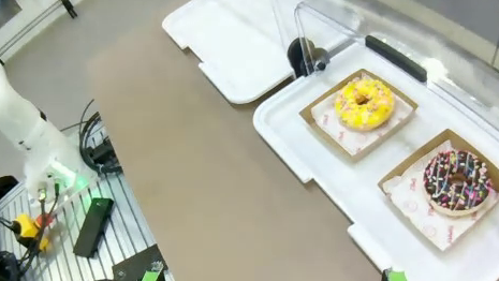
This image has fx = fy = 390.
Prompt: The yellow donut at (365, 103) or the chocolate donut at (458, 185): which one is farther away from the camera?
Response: Farther: the yellow donut

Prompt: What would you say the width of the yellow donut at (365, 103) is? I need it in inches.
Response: Around 3.7 in across.

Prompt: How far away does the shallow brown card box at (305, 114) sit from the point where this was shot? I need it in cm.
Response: Somewhere near 61.7 cm.

